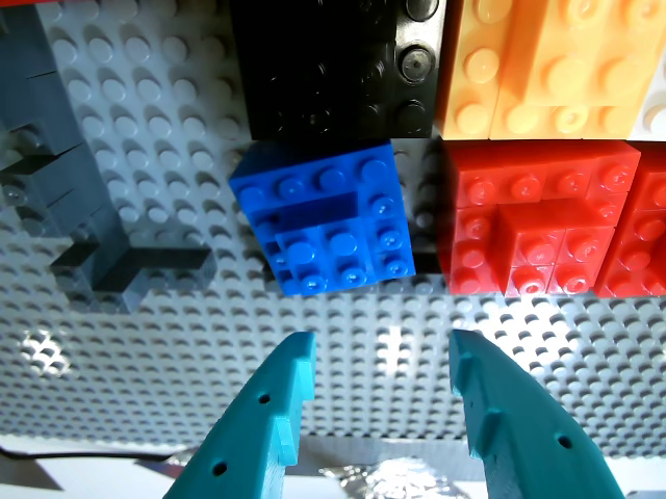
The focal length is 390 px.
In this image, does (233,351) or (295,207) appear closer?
(295,207)

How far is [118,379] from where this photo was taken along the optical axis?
0.495 feet

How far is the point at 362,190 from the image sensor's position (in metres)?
0.072

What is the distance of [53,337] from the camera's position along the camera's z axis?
0.138 m

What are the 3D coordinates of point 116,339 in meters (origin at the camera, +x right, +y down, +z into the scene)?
(-0.071, 0.023, 0.135)

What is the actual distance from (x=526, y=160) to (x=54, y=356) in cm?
16.2

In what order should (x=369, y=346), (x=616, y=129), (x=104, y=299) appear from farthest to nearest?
(x=369, y=346), (x=104, y=299), (x=616, y=129)

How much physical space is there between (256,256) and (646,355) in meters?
0.132

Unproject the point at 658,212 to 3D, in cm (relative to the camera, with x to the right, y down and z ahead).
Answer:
(6.2, -1.1, 7.3)

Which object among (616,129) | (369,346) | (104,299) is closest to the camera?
(616,129)

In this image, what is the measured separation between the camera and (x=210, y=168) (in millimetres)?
93

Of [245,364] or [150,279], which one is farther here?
[245,364]

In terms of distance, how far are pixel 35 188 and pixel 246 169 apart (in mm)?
41

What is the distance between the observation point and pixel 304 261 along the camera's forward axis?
7.6 cm

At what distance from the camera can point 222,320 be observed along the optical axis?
4.91 inches

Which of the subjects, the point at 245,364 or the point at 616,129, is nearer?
the point at 616,129

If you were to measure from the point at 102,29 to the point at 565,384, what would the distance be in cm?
17.1

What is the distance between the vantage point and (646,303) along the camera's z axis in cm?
11.7

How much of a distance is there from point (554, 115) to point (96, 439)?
0.712ft

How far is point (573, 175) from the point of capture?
0.069 metres

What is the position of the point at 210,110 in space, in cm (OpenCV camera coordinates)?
(-2.4, -3.5, 8.4)

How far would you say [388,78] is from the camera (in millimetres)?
59

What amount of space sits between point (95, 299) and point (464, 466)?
175 millimetres
